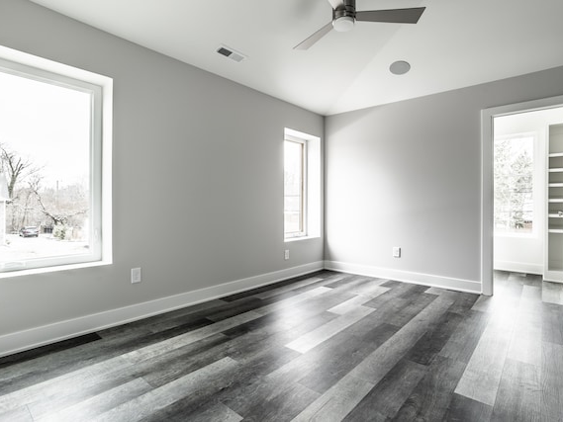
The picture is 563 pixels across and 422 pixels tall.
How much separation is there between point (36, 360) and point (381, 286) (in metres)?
3.45

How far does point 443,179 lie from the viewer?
402 centimetres

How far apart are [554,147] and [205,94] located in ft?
15.8

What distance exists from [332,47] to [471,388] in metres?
3.19

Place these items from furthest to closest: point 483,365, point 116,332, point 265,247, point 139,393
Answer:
point 265,247
point 116,332
point 483,365
point 139,393

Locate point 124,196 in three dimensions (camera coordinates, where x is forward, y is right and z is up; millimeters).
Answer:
(2755, -1342, 126)

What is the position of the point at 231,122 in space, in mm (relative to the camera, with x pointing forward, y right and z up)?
(3630, -565, 992)

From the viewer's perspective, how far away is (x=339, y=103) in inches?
183

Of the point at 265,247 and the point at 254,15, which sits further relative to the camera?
the point at 265,247

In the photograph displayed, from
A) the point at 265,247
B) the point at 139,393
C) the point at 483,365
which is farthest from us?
the point at 265,247

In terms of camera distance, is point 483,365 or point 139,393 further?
point 483,365

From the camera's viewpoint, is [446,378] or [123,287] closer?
[446,378]

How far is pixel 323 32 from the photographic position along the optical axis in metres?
2.58

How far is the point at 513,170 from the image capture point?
17.0ft

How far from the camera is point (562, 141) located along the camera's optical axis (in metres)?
4.64

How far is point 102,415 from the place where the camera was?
1566 millimetres

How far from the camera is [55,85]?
2547 millimetres

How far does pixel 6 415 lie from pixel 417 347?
8.05 ft

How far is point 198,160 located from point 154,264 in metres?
1.10

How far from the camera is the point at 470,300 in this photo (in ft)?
11.5

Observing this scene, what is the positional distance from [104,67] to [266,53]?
1.53 metres

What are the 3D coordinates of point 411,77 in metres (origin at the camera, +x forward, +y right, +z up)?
(3.90, 1.53, 1.58)

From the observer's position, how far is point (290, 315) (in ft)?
9.82
